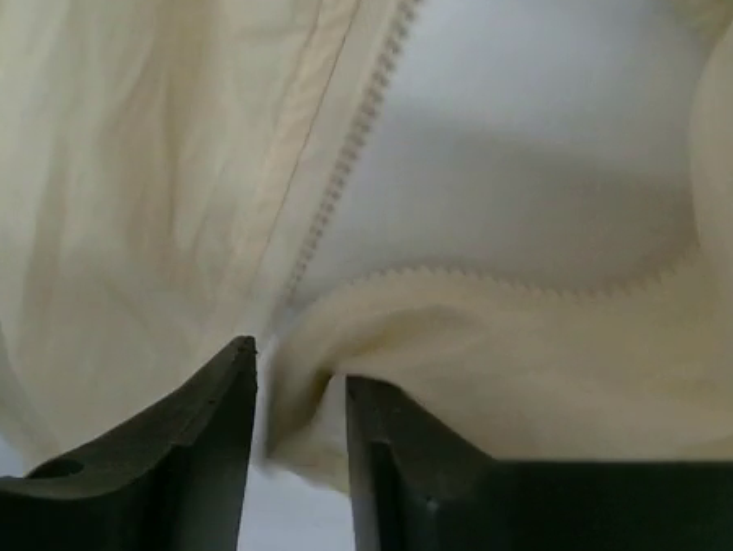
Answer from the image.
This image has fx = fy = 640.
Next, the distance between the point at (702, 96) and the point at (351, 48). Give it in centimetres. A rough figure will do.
7 cm.
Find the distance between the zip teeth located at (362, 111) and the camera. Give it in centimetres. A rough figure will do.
14 cm.
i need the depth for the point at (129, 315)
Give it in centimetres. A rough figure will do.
16 cm.
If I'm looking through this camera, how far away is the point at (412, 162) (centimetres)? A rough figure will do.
14 cm.
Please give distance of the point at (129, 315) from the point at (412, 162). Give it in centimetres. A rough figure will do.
8 cm.
